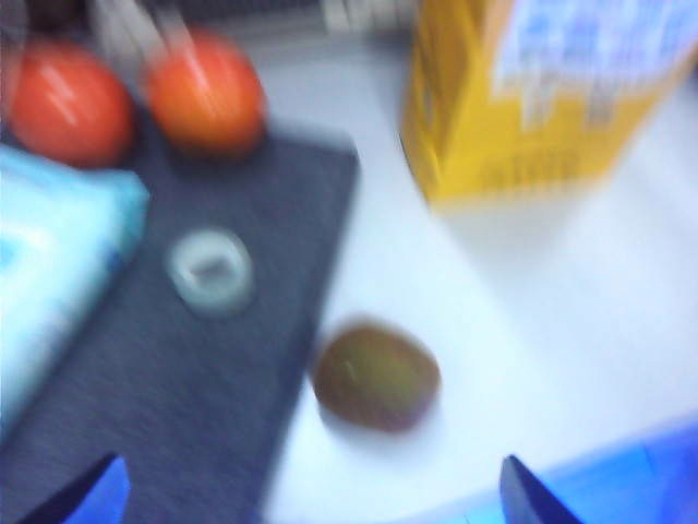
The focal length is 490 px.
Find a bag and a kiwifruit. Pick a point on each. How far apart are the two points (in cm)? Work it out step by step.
Bag: pixel (545, 98), depth ≈ 30.1 cm
Kiwifruit: pixel (377, 373), depth ≈ 25.5 cm
Difference in the image plane ≈ 18.8 cm
Depth difference = 30.1 − 25.5 = 4.6 cm
Straight-line distance = √(difference in the image plane² + depth difference²) = √(18.8² + 4.6²) = 19.4 cm
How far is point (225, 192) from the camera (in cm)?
34.7
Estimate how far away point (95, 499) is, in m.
0.083
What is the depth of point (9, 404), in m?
0.246
